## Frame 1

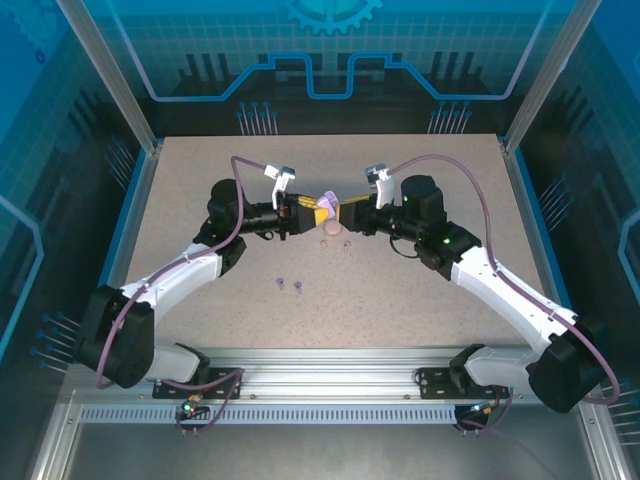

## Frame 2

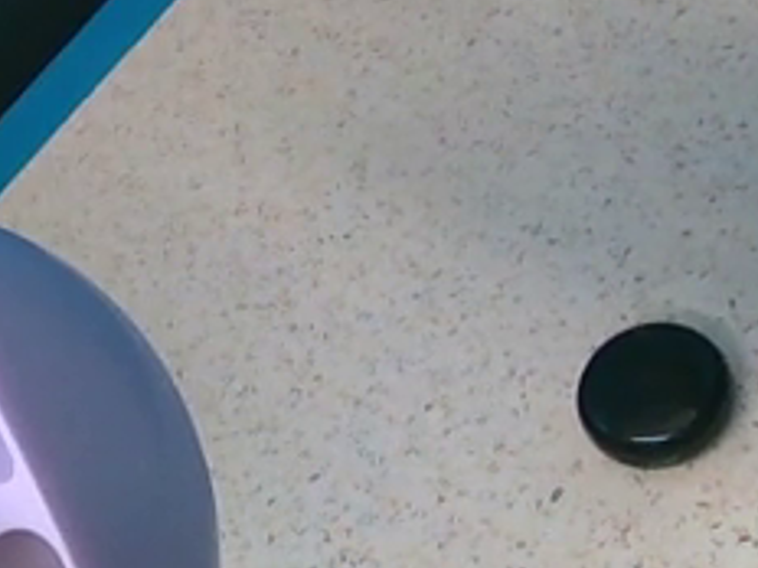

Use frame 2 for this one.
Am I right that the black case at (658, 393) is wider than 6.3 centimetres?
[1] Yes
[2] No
2
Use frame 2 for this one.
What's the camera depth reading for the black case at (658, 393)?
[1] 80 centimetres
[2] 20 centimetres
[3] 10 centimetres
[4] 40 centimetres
4
